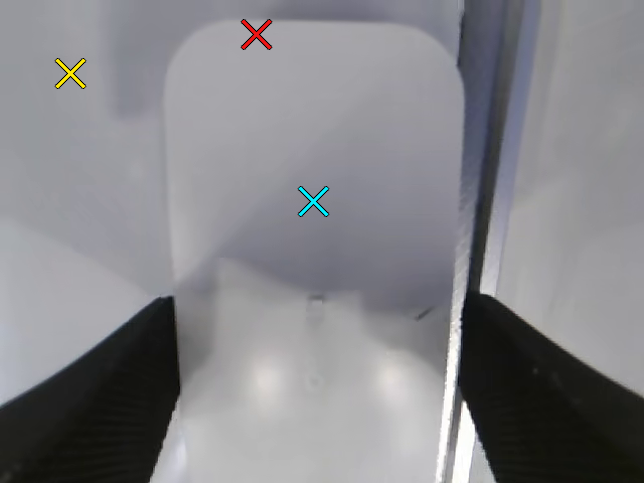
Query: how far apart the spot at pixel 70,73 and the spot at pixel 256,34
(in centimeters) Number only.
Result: 5.6
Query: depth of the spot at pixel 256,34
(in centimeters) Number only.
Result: 10.1
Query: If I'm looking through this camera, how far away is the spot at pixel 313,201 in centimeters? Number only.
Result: 11.0
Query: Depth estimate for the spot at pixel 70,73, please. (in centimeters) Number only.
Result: 12.6
